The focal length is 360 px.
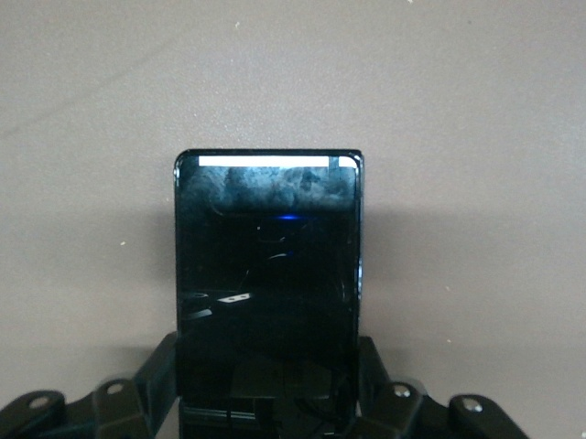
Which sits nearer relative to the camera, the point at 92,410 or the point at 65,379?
the point at 92,410

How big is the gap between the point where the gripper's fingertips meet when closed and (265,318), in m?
0.038

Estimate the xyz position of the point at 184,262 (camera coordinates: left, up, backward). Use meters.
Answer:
(0.042, -0.016, -0.133)

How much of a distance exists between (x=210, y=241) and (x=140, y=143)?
51mm

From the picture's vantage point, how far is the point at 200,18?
0.455 ft

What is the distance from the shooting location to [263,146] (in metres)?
0.143

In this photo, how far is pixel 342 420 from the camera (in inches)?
5.39

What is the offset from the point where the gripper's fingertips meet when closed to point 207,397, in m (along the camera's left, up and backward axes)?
(0.023, -0.009, 0.028)

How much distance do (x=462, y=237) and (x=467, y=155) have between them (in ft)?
0.111

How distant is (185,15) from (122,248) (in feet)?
0.319

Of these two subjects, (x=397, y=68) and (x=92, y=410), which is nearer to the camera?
(x=92, y=410)

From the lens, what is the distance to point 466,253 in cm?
14.6

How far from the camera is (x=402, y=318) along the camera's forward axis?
0.148 m

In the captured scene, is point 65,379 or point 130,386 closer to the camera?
point 130,386

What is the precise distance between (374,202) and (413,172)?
0.065 ft

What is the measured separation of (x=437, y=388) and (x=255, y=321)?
0.279 ft

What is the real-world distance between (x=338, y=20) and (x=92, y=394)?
15.9cm

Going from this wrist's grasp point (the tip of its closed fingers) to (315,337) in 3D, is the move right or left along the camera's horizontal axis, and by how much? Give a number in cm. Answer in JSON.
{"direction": "right", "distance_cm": 1.8}

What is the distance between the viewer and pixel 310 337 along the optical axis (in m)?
0.134

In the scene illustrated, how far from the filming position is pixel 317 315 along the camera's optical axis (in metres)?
0.133

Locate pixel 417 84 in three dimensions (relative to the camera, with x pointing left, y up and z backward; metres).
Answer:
(-0.049, 0.055, -0.141)

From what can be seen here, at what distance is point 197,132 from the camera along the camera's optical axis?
0.142m

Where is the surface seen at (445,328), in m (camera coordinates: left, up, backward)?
(-0.063, -0.046, -0.149)

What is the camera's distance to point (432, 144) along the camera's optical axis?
14.3 cm

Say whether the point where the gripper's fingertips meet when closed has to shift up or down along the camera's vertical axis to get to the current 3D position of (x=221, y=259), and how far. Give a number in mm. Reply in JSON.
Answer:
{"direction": "up", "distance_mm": 45}
